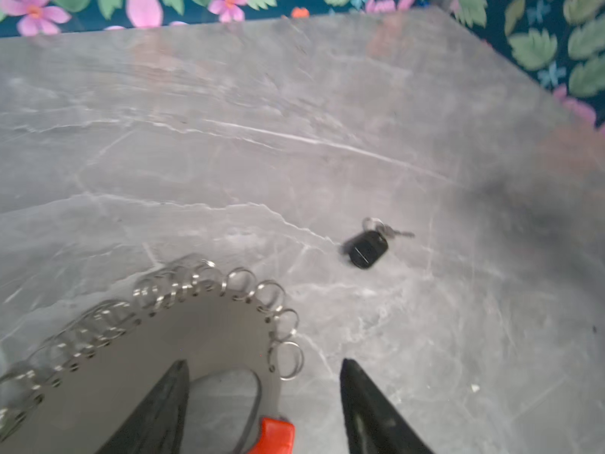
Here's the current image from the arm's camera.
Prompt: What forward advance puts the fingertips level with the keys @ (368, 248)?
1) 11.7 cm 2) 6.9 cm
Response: 1) 11.7 cm

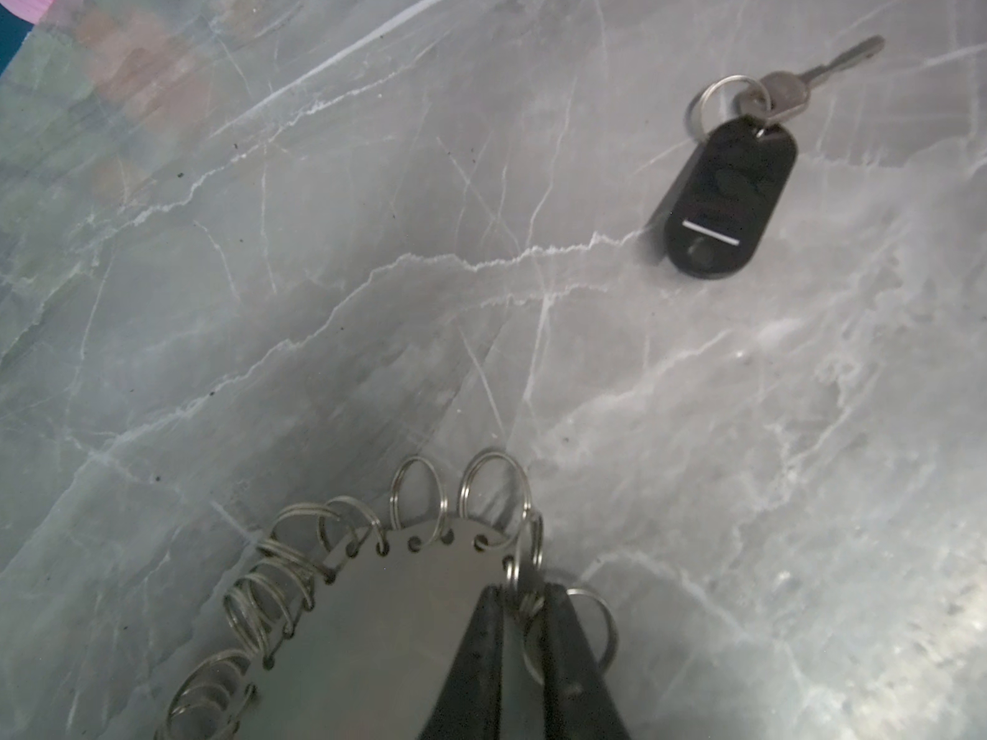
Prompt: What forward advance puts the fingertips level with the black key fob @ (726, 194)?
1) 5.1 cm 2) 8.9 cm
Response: 1) 5.1 cm

